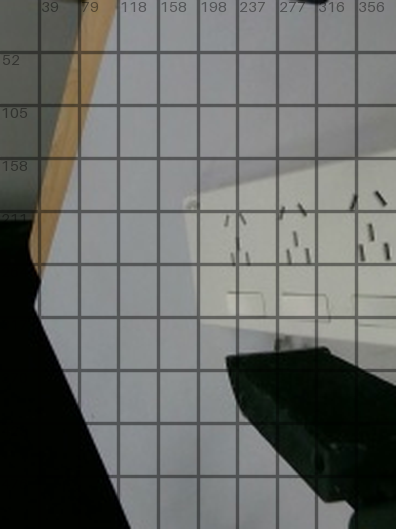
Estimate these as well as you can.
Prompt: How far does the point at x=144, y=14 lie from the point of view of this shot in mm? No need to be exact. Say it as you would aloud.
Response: Three hundred forty-eight millimetres

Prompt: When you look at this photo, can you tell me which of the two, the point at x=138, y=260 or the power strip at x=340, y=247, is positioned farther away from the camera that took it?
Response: The point at x=138, y=260

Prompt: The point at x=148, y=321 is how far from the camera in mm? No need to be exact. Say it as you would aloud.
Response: Four hundred fifteen millimetres

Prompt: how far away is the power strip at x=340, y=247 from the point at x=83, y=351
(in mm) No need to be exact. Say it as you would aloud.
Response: Three hundred eighty-four millimetres

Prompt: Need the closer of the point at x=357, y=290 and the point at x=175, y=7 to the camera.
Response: The point at x=357, y=290

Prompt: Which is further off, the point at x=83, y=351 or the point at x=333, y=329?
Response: The point at x=83, y=351

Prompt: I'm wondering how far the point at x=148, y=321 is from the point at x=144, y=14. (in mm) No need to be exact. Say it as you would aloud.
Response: Two hundred forty-nine millimetres

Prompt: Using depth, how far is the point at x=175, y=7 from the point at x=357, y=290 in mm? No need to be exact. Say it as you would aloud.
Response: Two hundred thirty-six millimetres

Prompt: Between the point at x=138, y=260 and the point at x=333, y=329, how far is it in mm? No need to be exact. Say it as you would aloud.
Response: Two hundred nineteen millimetres

